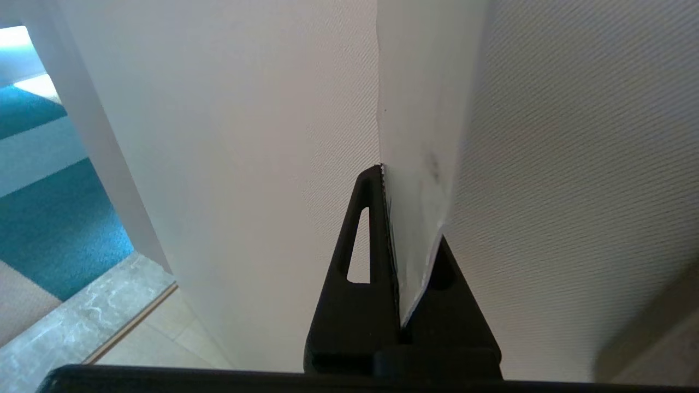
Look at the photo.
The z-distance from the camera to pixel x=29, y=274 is 122 cm.
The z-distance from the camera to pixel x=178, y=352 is 102 cm.
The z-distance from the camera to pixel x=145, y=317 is 110 cm.
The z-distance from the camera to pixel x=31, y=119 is 205 cm.
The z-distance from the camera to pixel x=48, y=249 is 130 cm.
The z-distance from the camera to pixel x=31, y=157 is 176 cm.
